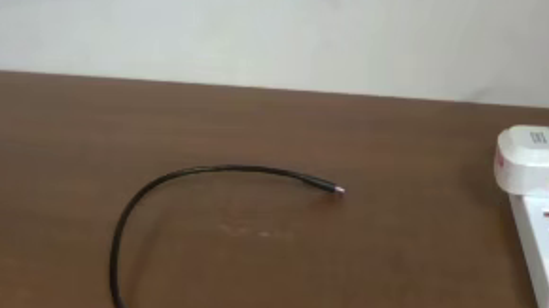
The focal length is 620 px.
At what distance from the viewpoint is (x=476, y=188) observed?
18.79 inches

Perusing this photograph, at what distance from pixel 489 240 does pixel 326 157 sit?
159 mm

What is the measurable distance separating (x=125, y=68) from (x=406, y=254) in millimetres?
411

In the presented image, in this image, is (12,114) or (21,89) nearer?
(12,114)

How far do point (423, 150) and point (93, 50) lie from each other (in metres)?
0.380

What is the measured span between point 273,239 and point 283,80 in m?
0.265

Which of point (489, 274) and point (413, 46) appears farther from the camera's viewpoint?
point (413, 46)

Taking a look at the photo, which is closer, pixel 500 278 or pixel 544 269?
pixel 544 269

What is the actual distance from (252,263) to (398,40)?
30.7 cm

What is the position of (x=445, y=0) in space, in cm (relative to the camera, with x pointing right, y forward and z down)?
(16.3, 57.7, -14.6)

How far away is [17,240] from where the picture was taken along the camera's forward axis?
1.417 feet

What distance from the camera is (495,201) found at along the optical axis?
1.510ft

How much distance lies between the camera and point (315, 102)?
0.625 meters

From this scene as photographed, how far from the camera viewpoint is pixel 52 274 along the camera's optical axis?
39.9cm

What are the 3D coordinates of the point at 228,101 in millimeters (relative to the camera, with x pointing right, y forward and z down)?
(-47, 635, -54)

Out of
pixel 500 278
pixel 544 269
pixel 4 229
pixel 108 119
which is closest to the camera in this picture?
pixel 544 269

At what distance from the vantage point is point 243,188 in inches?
19.17

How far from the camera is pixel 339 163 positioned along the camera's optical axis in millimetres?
517

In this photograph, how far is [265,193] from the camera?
1.567 ft

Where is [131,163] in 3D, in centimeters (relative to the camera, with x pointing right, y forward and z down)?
(-12.0, 52.6, 0.8)

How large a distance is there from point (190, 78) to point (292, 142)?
0.181 meters

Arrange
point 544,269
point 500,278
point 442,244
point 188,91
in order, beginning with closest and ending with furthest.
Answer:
point 544,269 < point 500,278 < point 442,244 < point 188,91

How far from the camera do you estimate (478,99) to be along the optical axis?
2.019 feet
